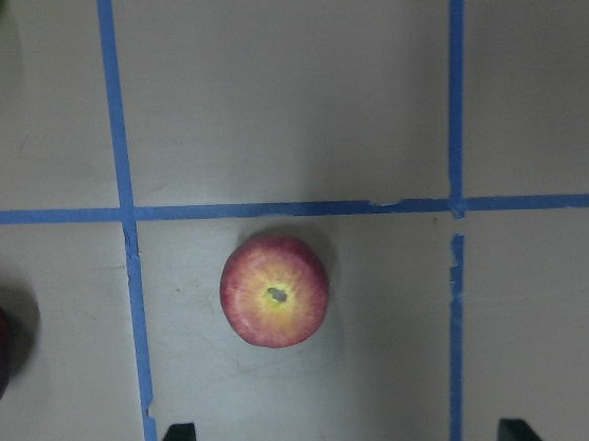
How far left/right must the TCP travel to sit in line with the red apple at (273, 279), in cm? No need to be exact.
3 cm to the left.
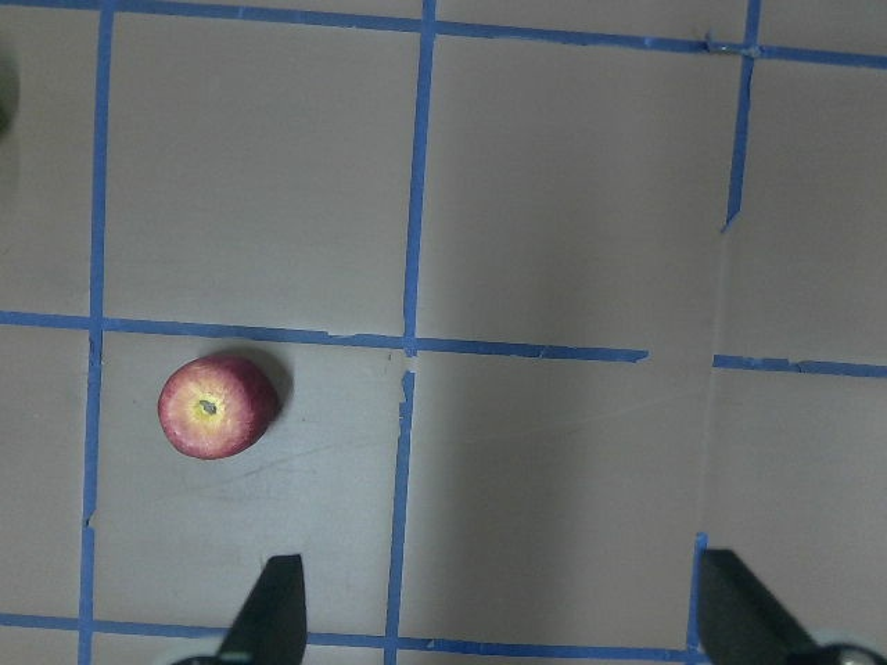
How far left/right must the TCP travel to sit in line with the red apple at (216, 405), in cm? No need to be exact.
17 cm to the left.
